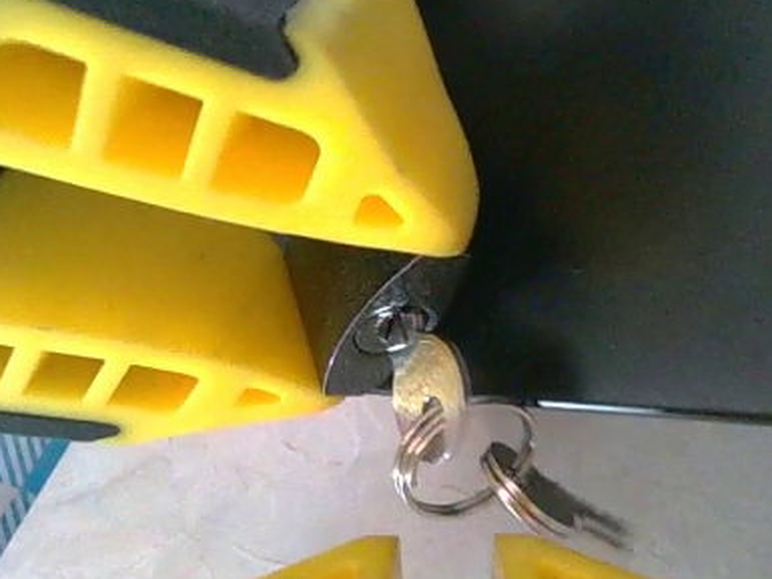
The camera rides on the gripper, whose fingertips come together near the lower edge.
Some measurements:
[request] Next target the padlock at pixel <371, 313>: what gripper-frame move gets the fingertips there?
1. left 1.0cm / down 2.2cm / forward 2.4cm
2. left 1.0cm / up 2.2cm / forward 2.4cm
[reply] 2. left 1.0cm / up 2.2cm / forward 2.4cm
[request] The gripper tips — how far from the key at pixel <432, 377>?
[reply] 2.5cm
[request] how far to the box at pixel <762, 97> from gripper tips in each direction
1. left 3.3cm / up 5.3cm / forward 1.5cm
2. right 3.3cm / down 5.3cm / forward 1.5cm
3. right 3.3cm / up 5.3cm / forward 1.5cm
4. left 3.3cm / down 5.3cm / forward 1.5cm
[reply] 3. right 3.3cm / up 5.3cm / forward 1.5cm
